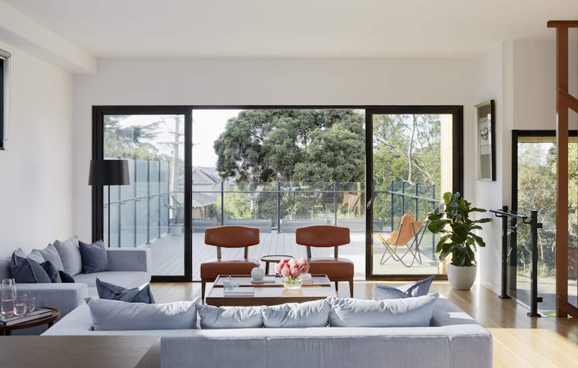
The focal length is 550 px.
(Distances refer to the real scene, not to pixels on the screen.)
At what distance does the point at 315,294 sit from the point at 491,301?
7.95ft

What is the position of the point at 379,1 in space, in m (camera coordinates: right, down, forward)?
(0.78, -1.57, 4.66)

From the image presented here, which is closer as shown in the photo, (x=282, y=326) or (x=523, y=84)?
(x=282, y=326)

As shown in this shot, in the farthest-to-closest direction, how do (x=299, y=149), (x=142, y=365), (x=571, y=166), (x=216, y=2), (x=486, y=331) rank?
(x=299, y=149) > (x=571, y=166) > (x=216, y=2) > (x=486, y=331) > (x=142, y=365)

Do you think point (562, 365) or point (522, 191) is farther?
point (522, 191)

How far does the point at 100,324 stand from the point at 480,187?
5.28 m

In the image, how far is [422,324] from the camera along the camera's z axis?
3039mm

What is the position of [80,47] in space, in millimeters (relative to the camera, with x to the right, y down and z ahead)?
(-2453, -1600, 6450)

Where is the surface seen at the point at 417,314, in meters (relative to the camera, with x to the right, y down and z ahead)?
(0.71, 0.73, 3.02)

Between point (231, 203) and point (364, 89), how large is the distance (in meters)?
2.78

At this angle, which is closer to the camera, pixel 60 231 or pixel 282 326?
pixel 282 326

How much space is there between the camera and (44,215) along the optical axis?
246 inches

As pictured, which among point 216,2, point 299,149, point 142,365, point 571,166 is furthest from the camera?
point 299,149

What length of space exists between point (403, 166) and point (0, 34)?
481 cm

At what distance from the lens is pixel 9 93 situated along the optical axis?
17.7 ft

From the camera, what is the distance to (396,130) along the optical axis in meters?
7.14

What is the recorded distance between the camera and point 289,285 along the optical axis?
4.84m

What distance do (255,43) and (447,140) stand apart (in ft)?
9.27

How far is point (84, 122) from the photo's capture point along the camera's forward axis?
7.07m

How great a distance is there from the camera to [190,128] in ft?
23.4

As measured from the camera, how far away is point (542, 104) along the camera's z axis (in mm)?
6195

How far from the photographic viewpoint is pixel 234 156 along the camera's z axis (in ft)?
31.3

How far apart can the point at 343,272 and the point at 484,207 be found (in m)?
2.08
